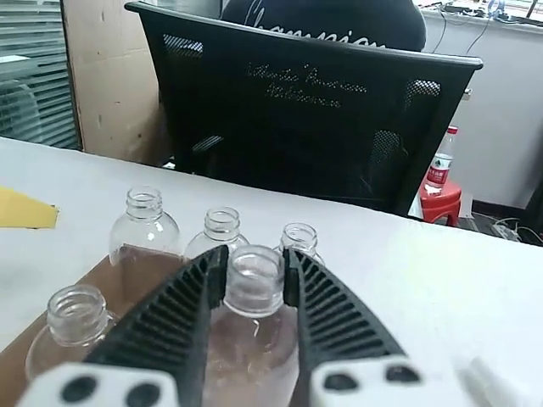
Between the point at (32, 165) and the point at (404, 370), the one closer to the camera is the point at (404, 370).
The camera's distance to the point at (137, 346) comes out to 86 mm.
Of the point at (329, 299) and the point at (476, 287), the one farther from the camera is the point at (476, 287).
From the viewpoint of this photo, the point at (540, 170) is 1672 mm away.
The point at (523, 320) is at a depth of 344 mm.
